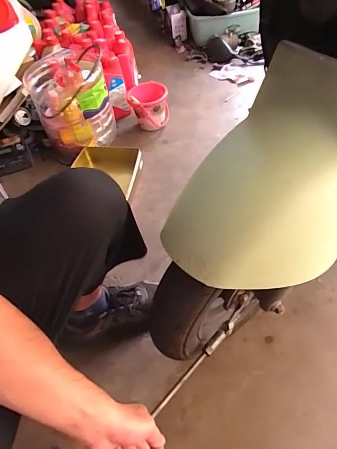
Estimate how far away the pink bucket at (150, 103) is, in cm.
125.0
